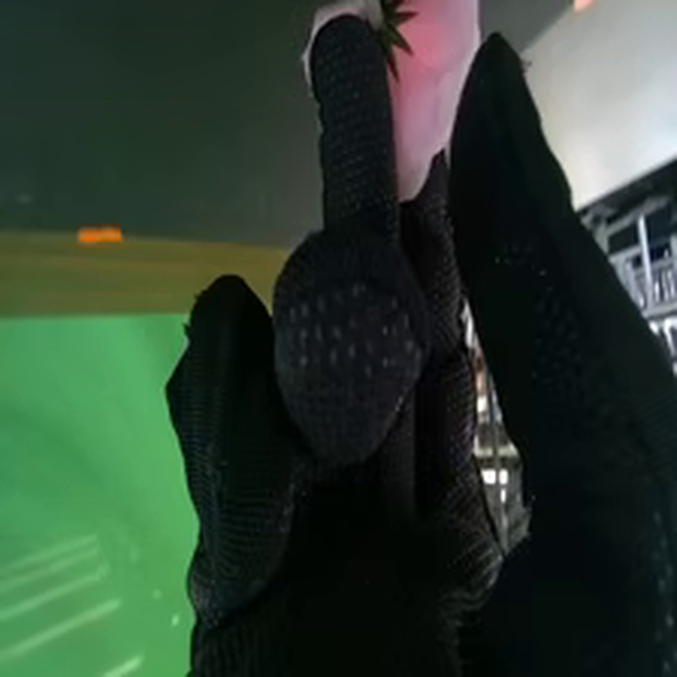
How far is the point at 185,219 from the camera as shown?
0.683 feet

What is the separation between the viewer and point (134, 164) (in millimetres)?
160

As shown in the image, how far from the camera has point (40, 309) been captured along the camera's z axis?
0.25m

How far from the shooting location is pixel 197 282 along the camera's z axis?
0.29 meters

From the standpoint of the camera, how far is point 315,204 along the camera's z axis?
23.7cm

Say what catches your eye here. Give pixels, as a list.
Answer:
- pink flower (430, 83)

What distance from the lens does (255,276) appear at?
31.4 cm
